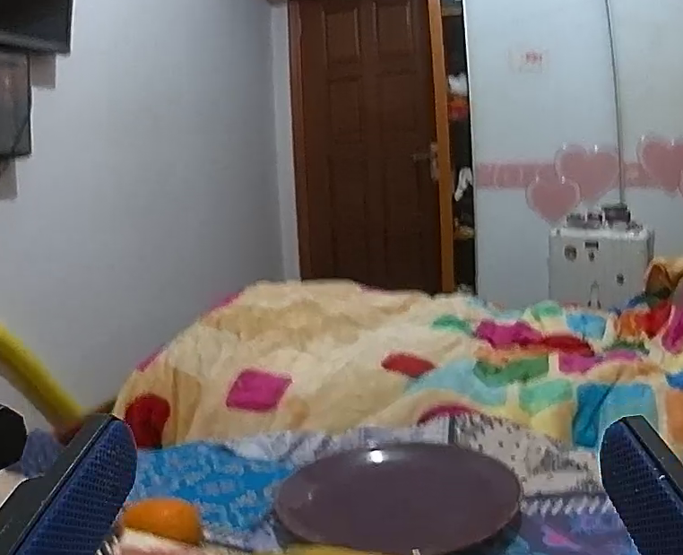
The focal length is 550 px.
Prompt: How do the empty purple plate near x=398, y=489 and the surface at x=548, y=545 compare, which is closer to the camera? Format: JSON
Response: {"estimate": "surface at x=548, y=545"}

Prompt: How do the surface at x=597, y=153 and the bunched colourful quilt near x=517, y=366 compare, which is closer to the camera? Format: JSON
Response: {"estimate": "bunched colourful quilt near x=517, y=366"}

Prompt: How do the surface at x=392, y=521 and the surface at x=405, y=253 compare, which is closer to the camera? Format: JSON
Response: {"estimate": "surface at x=392, y=521"}

